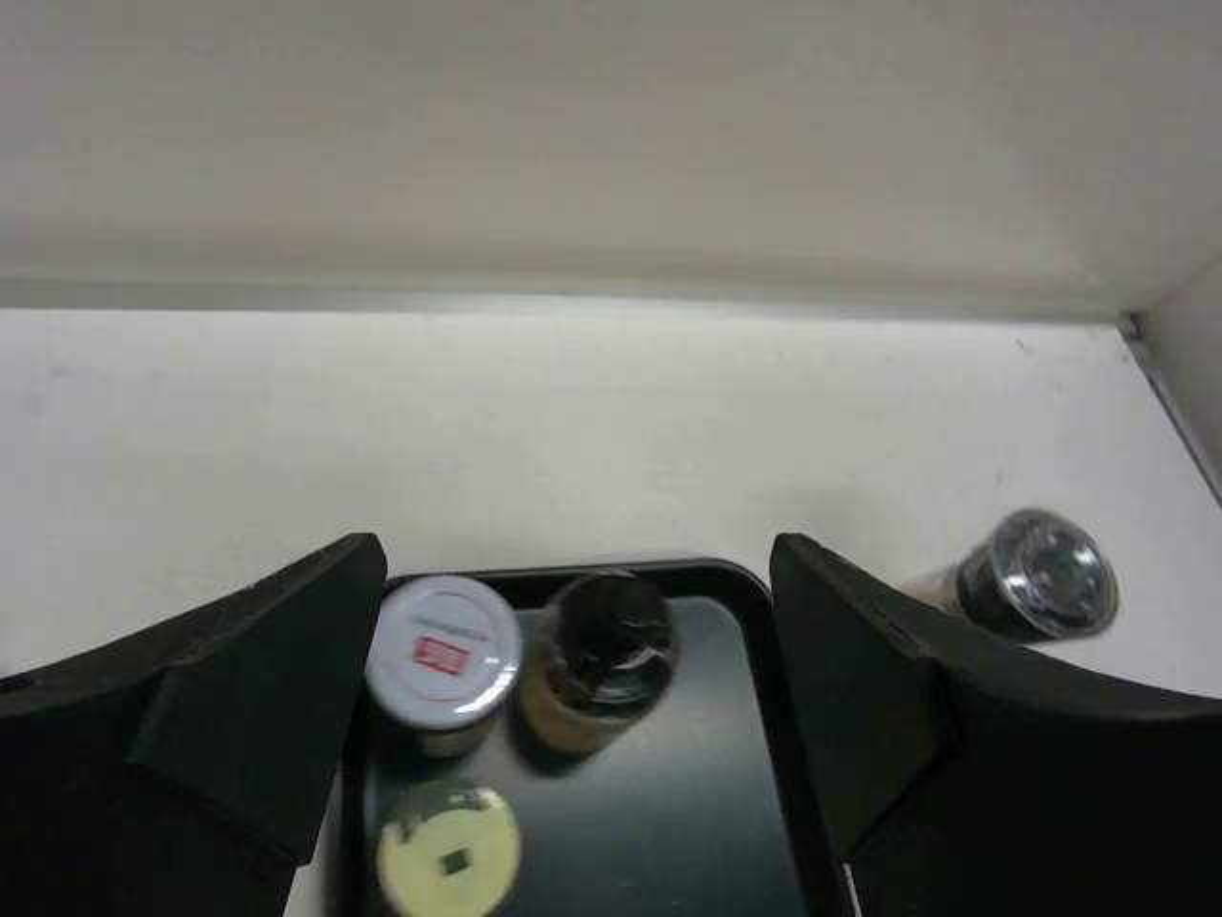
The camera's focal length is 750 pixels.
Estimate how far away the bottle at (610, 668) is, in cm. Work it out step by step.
Physical span ≈ 5.5 cm
Endpoints: (537, 642), (665, 688)
Span in pixels = √((665 - 537)² + (688 - 642)²) = 136 px
Depth = focal length × physical span / span in pixels = 750 × 5.5 / 136 = 30.3 cm
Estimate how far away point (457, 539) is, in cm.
42.6
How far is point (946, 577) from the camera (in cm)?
38.4
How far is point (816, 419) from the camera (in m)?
0.524
